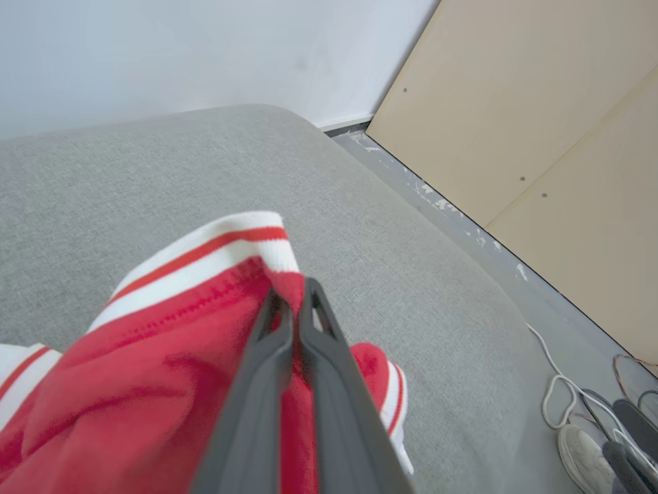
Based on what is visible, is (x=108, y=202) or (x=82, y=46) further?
(x=82, y=46)

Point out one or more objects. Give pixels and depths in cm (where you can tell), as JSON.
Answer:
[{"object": "shoe", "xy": [586, 457]}, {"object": "plywood panel", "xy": [569, 137], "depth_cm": 101.0}, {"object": "garment", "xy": [159, 344]}]

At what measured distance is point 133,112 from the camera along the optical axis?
0.543 m

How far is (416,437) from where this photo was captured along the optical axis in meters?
0.240

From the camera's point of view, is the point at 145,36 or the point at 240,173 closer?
the point at 240,173

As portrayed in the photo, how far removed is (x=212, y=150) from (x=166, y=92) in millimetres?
334

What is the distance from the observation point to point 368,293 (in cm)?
30.7

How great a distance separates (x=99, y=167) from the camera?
0.255 metres

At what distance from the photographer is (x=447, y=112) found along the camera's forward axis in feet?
3.754

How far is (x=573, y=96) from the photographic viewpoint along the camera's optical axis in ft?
3.162

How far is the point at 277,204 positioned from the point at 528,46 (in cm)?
102.1

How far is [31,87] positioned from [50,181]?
0.999 ft

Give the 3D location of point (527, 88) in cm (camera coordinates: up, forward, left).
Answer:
(45.5, 101.0, -56.5)

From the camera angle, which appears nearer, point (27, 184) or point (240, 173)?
point (27, 184)

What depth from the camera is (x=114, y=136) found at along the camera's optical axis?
294 mm

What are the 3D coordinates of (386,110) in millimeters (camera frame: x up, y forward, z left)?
(497, 1249, -206)

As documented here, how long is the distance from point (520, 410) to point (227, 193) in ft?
1.067

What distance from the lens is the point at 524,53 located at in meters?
0.982
